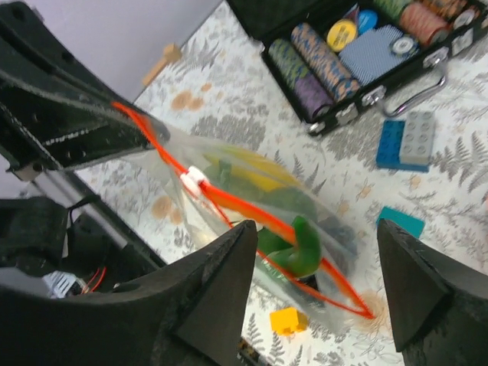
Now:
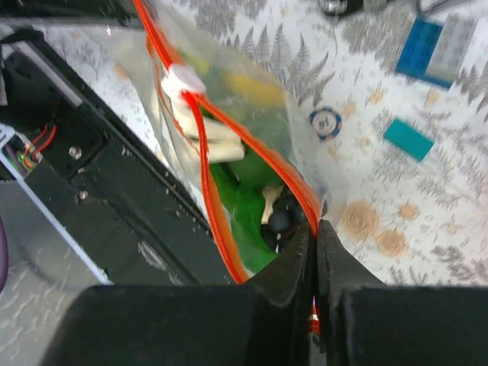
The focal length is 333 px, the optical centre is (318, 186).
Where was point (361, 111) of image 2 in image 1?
[353, 207]
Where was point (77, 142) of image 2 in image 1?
[121, 278]
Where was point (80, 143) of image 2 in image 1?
[123, 279]
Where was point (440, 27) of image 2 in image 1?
[404, 123]
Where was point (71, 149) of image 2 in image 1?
[116, 285]
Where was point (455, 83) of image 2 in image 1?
[433, 165]
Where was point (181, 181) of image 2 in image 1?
hidden
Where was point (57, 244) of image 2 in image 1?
out of view
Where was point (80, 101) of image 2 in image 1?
[125, 243]
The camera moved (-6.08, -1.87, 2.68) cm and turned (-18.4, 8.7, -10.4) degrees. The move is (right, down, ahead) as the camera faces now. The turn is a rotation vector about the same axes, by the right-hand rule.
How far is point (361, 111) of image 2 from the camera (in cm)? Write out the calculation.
Same point in image 1: (353, 207)
Lens distortion: small
Without the rotation = (353, 207) rotated by (18.4, -8.7, 10.4) degrees = (308, 100)
Parallax in x = 308 - 361 = -53 px
Pixels from centre = 308 - 318 = -10 px
Depth = (focal length * move right - pixels from centre * move ahead) / parallax = (333 * (-6.08) - (-10) * 2.68) / (-53) = (-2024.64 - (-26.8)) / (-53) = -1997.84 / (-53) = 37.7 cm
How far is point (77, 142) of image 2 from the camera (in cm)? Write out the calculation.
Same point in image 1: (121, 278)
Lens distortion: small
Without the rotation = (121, 278) rotated by (18.4, -8.7, 10.4) degrees = (45, 128)
Parallax in x = 45 - 77 = -32 px
Pixels from centre = 45 - 318 = -273 px
Depth = (focal length * move right - pixels from centre * move ahead) / parallax = (333 * (-6.08) - (-273) * 2.68) / (-32) = (-2024.64 - (-731.64)) / (-32) = -1293 / (-32) = 40.4 cm
